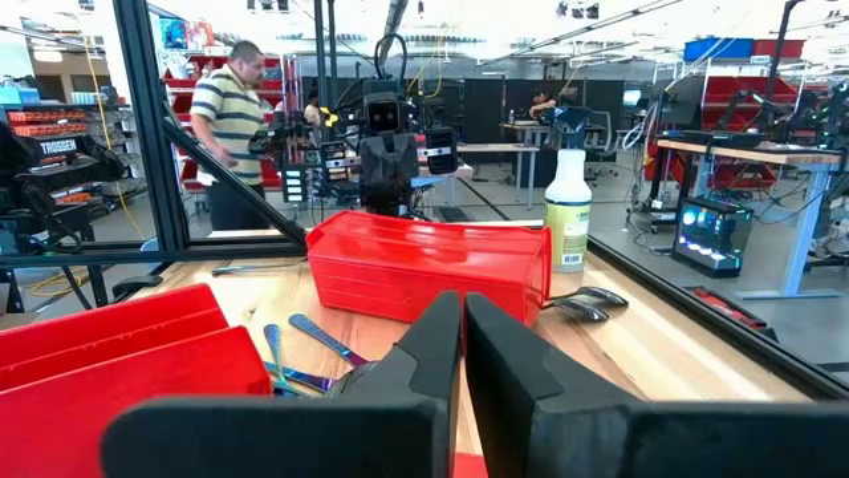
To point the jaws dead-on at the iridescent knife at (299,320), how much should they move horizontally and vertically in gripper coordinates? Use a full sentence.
To line the gripper up with the iridescent knife at (299,320) in its own frame, it should move 16.0 cm left and 22.2 cm down.
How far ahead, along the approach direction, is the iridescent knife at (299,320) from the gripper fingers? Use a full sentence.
Counting only the direction the gripper points, the iridescent knife at (299,320) is ahead of the jaw tips by 35.4 cm.
